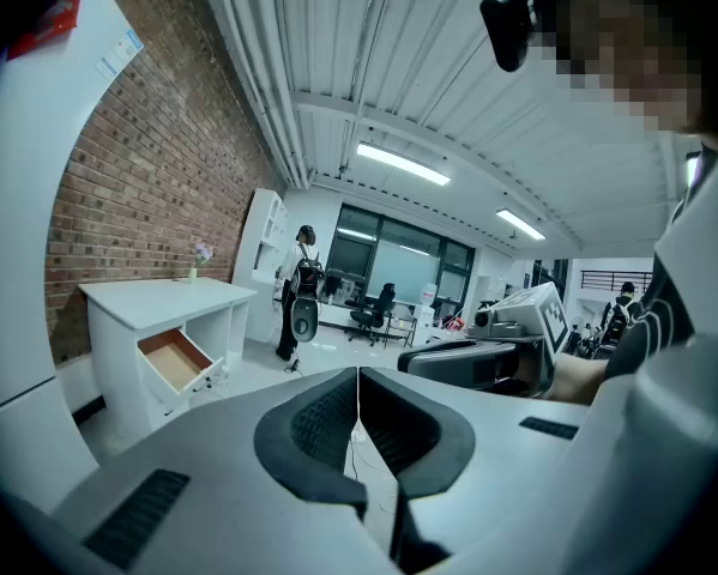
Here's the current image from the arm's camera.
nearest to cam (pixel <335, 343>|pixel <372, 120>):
Pixel <372, 120>
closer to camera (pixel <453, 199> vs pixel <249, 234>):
Pixel <249, 234>
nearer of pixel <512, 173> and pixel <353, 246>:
Pixel <512, 173>
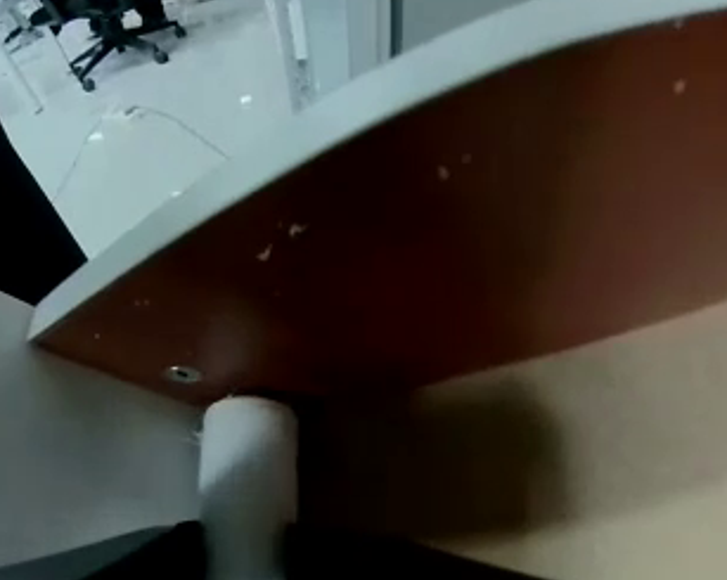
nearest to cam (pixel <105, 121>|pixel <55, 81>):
Pixel <105, 121>
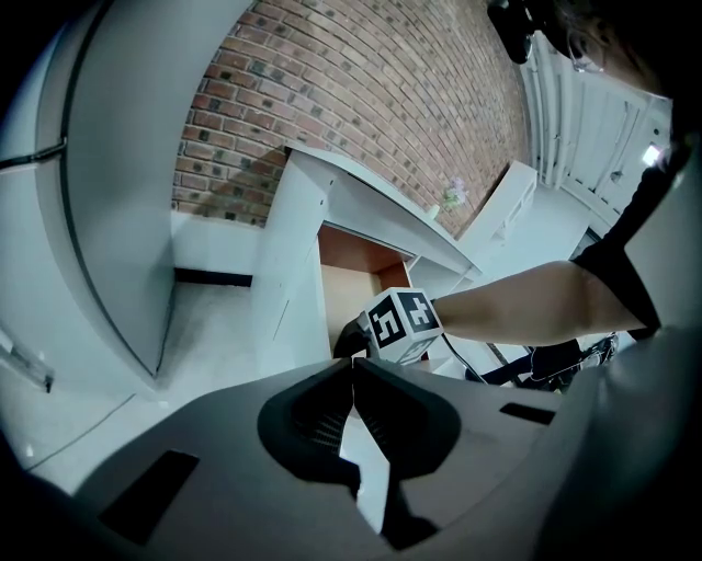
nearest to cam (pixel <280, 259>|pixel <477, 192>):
Pixel <280, 259>
